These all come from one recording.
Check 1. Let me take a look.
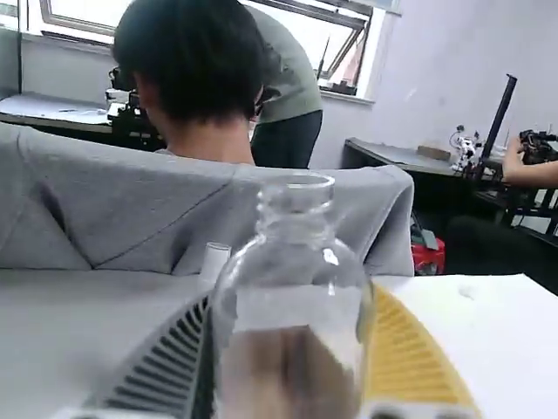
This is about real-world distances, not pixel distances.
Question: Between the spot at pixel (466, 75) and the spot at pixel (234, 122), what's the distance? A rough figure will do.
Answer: ~2406mm

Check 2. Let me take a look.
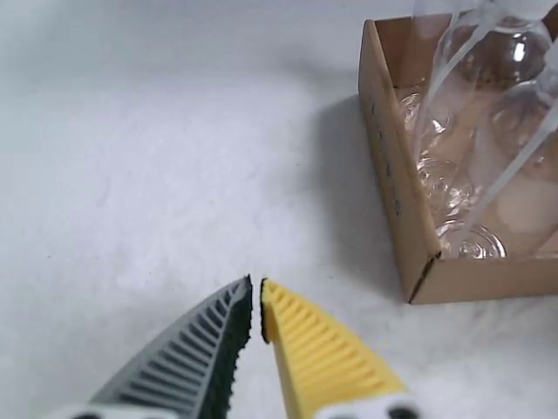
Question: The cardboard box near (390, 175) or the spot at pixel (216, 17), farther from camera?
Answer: the spot at pixel (216, 17)

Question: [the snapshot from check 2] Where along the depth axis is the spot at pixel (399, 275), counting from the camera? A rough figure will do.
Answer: ~231mm

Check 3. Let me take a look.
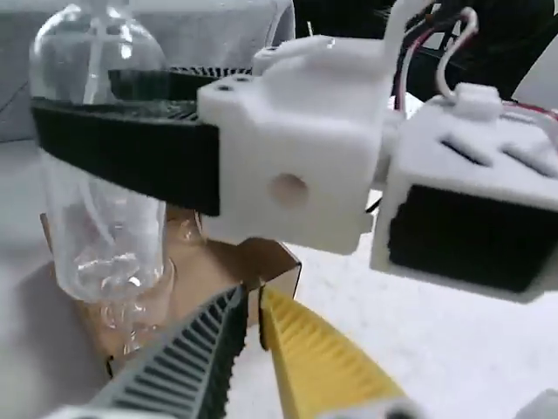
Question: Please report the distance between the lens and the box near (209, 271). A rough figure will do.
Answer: ~351mm

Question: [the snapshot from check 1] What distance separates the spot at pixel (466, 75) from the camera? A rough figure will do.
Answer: ~2470mm

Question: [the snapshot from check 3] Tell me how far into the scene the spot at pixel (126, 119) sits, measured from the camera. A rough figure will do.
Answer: ~96mm

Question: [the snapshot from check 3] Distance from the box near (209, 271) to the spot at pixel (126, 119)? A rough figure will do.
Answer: ~267mm

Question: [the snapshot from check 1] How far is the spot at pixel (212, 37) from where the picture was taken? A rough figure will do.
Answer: ~480mm

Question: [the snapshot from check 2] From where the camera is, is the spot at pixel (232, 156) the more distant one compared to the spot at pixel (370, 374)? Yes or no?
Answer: yes

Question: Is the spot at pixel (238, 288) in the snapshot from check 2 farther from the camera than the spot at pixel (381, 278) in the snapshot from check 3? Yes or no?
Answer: no

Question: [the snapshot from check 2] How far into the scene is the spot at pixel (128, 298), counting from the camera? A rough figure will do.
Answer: ~227mm

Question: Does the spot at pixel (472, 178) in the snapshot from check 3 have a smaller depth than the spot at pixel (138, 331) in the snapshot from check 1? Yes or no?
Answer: yes

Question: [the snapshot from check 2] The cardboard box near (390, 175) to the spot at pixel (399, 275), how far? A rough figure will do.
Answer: ~59mm

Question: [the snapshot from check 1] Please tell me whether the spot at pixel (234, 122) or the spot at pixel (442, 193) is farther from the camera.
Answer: the spot at pixel (442, 193)

